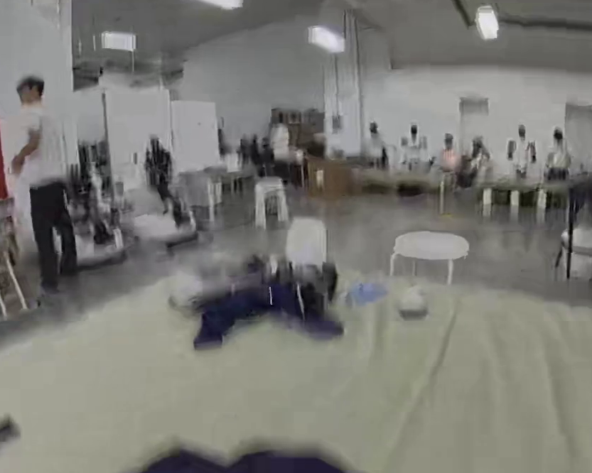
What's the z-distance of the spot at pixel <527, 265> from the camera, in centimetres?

About 297.5 cm from the camera.

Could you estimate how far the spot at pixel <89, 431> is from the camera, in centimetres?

Somewhere near 49.7 cm.

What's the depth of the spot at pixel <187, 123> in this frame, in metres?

It's roughly 5.837 m from the lens.

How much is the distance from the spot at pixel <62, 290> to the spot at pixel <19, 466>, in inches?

Estimated: 112.9 in.

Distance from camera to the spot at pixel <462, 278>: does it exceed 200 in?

No

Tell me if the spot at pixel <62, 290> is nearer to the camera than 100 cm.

No

